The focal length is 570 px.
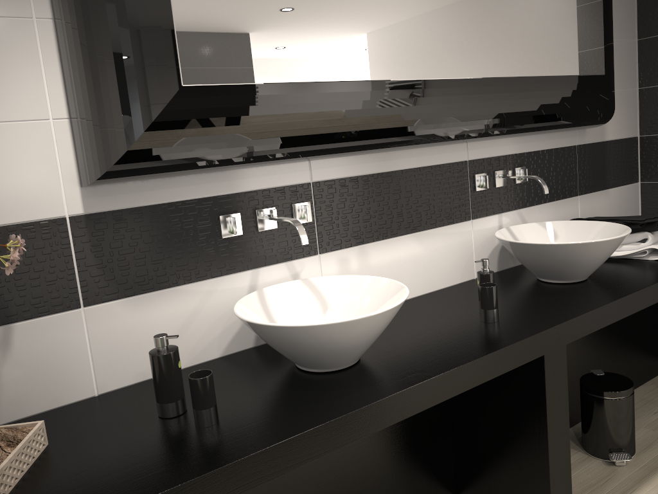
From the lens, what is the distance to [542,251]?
233cm

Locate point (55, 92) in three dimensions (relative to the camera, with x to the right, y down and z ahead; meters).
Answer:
(-0.79, -0.39, 1.64)

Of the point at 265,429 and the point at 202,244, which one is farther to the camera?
the point at 202,244

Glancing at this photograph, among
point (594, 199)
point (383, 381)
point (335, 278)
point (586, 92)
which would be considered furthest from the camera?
point (594, 199)

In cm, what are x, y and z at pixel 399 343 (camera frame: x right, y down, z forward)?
(24, 39, 195)

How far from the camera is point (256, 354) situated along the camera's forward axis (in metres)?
1.97

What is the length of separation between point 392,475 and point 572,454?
39.5 inches

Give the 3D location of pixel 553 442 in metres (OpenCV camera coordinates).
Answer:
(0.79, 0.76, 2.01)

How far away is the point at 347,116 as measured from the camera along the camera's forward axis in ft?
6.32

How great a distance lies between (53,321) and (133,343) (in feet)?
0.83

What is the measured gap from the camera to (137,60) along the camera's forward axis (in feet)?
5.01

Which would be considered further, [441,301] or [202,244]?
[441,301]

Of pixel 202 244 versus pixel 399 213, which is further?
pixel 399 213

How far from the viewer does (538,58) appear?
244cm

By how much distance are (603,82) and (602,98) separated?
80 mm

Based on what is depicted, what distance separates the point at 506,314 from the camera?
2128mm

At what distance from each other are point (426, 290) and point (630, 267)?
968 mm

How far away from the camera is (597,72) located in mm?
2693

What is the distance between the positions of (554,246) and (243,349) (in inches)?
50.7

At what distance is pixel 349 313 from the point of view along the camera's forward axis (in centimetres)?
199

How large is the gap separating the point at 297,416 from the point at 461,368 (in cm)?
53

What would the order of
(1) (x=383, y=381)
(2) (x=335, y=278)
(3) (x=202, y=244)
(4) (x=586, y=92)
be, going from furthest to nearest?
(4) (x=586, y=92), (2) (x=335, y=278), (3) (x=202, y=244), (1) (x=383, y=381)

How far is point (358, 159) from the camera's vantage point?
2.26 m
